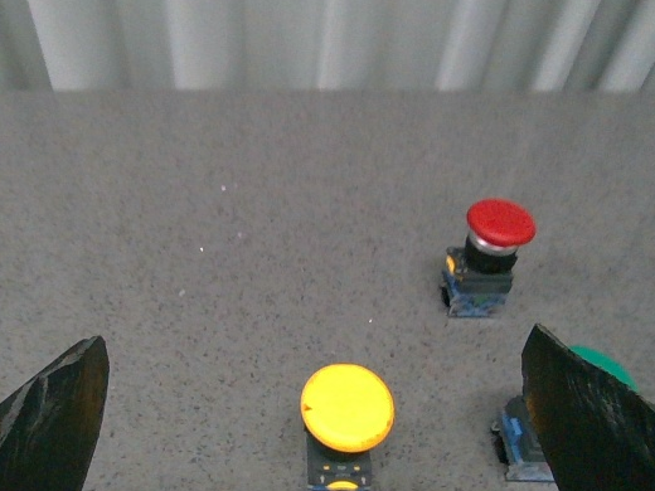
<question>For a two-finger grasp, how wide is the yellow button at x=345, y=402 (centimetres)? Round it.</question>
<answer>4</answer>
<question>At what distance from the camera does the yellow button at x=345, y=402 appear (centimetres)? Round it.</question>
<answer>21</answer>
